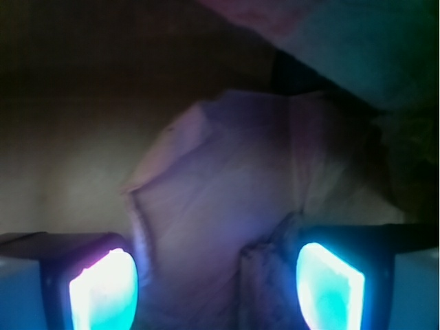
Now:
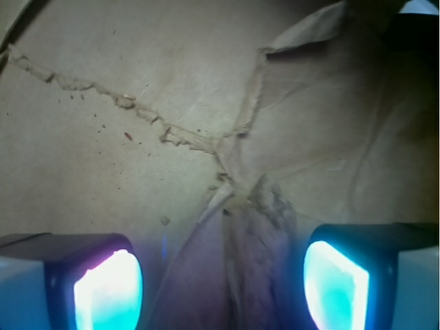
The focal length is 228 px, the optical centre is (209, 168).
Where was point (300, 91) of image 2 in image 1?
[208, 191]
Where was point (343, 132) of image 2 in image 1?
[269, 217]
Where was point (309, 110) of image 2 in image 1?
[224, 208]
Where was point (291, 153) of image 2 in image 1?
[222, 261]
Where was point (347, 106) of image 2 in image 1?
[264, 188]
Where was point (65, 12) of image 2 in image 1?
out of view
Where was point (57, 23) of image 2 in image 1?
out of view
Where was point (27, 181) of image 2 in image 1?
out of view
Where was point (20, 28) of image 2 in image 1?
out of view
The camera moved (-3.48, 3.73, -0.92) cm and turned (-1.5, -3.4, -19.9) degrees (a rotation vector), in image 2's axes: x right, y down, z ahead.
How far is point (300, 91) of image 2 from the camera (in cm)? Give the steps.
Same point in image 1: (208, 191)
Lens distortion: small
Without the rotation = (208, 191) rotated by (1.5, 3.4, 19.9) degrees = (215, 186)
Parallax in y = 186 − 91 = 95 px
Pixels from centre = 186 − 168 = 18 px
Depth = (focal length × move down − pixels from centre × move ahead) ÷ parallax = (228 × 3.73 − 18 × (-0.92)) ÷ 95 = (850.44 − (-16.56)) ÷ 95 = 867 ÷ 95 = 9.1 cm
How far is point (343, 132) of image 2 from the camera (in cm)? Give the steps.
Same point in image 1: (269, 217)
Lens distortion: small
Without the rotation = (269, 217) rotated by (1.5, 3.4, 19.9) degrees = (263, 232)
Parallax in y = 232 − 132 = 100 px
Pixels from centre = 232 − 168 = 64 px
Depth = (focal length × move down − pixels from centre × move ahead) ÷ parallax = (228 × 3.73 − 64 × (-0.92)) ÷ 100 = (850.44 − (-58.88)) ÷ 100 = 909.32 ÷ 100 = 9.1 cm
